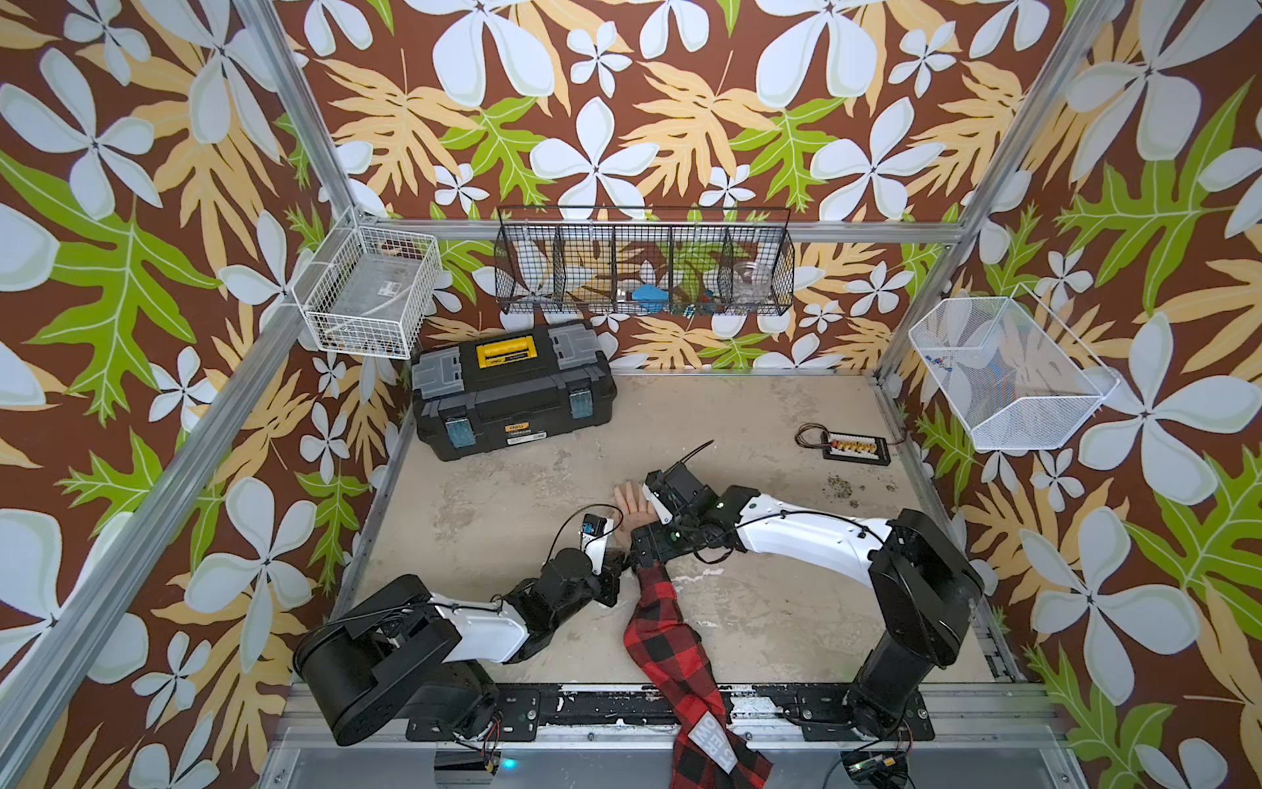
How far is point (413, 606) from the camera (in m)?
0.504
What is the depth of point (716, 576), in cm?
90.5
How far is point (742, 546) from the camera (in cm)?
63.2
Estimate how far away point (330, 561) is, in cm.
88.8
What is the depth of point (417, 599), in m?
0.500
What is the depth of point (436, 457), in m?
1.055
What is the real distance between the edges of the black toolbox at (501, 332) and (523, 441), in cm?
24.4
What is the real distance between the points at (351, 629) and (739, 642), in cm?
61.7
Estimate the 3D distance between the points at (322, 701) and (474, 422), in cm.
59.4
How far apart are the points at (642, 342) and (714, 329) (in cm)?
18.0
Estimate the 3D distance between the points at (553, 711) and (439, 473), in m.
0.533
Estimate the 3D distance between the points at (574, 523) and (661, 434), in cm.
48.0
